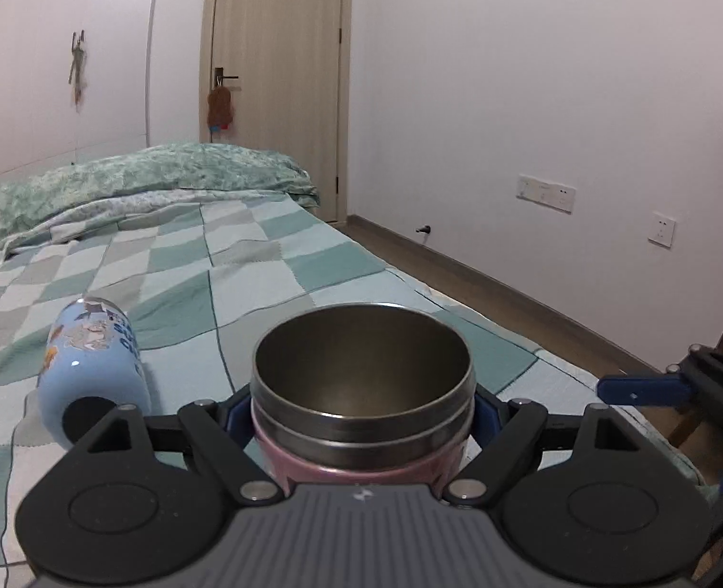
Using depth, how far is the spot at pixel <454, 3> from the spot at pixel <324, 257> in cm? Digits only. Answer: 156
Tell me the distance from the camera to the spot at pixel <567, 320>. Report lengths in cm. Digits only. Answer: 116
How much farther from the camera is the spot at pixel <357, 171> than the spot at pixel <324, 257> in cm? Digits only. Answer: 176
Along the viewing direction, how far away is the spot at pixel <597, 174> in cm? Digits only. Answer: 95
What distance is there between the spot at pixel <195, 102> and the spot at pixel <597, 174> in cm? Digits only. Answer: 194
Figure out whether the spot at pixel <195, 102> or the spot at pixel <454, 3> is nearer the camera. Answer: spot at pixel <454, 3>
Determine whether the spot at pixel <106, 59> is positioned at a distance of less than 280 cm from the camera. Answer: yep
How far apart are the spot at pixel <106, 59> and the spot at pixel <567, 320> in real space, point to point in cm? Digits only. Answer: 252
